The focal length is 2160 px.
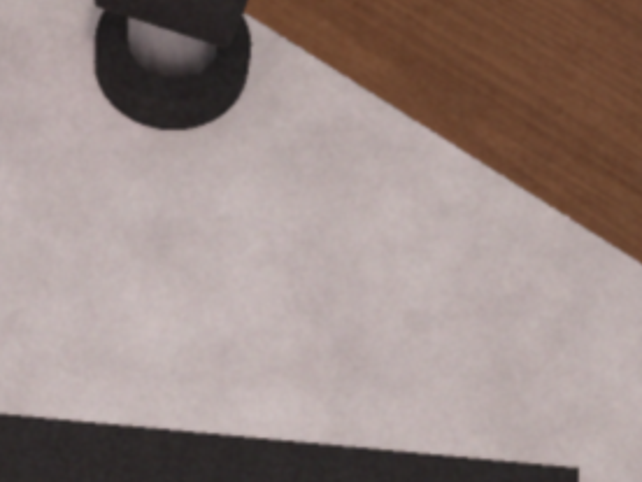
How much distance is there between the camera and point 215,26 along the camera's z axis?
1.312 meters

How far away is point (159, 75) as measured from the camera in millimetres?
1397

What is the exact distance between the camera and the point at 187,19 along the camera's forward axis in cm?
131.5

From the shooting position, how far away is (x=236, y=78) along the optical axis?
140.6cm

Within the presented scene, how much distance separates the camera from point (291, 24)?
2.574m

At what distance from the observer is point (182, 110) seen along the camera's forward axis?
54.88 inches
